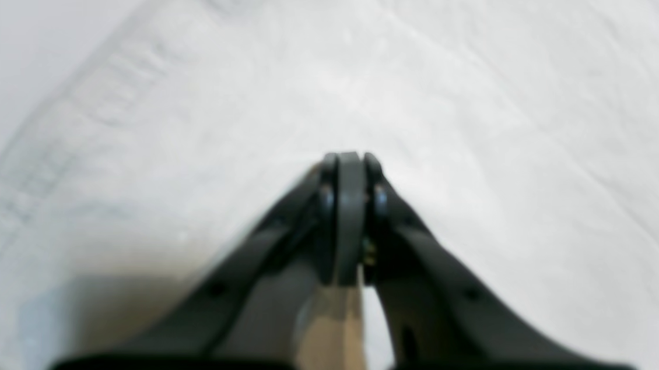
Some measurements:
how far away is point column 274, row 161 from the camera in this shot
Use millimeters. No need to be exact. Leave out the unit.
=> 117
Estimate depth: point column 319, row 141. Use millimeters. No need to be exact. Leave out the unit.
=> 119
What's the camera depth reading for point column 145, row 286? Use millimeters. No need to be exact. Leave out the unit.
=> 111
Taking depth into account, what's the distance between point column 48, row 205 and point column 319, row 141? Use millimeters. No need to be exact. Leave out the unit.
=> 94
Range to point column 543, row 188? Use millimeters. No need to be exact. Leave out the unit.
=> 128
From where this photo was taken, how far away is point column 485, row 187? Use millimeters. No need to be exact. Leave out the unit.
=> 125
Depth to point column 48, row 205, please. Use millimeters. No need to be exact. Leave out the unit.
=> 109
